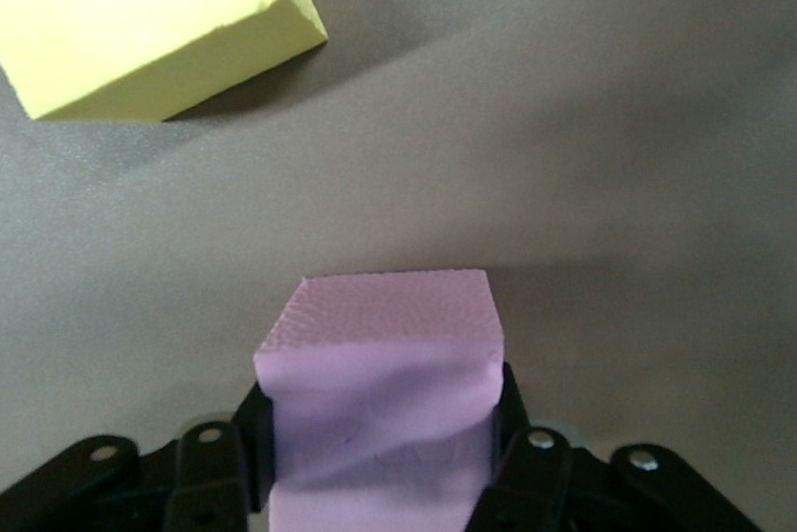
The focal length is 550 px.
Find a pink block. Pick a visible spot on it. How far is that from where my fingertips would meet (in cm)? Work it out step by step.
Where the fingertips would meet: at (389, 405), depth ≈ 16.4 cm
Pink block: at (380, 365), depth ≈ 12.8 cm
Ahead = object depth - fingertip depth = 12.8 - 16.4 = -3.6 cm
Right of the fingertips ≈ 0.0 cm
Down from the fingertips ≈ -2.3 cm
Distance = sqrt(ahead^2 + right^2 + down^2) = sqrt((-3.6)^2 + 0.0^2 + (-2.3)^2) = 4.3 cm
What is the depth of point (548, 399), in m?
0.187
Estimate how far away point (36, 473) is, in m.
0.103
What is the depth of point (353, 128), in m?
0.177
